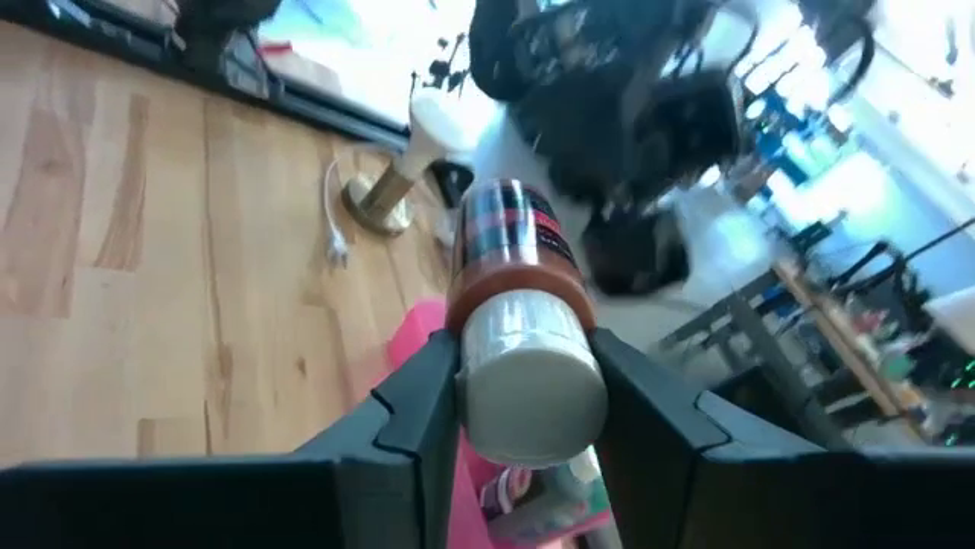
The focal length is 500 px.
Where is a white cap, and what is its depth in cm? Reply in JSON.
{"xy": [529, 380], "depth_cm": 8.6}
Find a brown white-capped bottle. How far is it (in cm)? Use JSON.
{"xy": [520, 310], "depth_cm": 9.5}
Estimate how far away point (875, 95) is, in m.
4.571
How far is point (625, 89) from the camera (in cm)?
23.7
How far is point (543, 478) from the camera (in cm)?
39.7
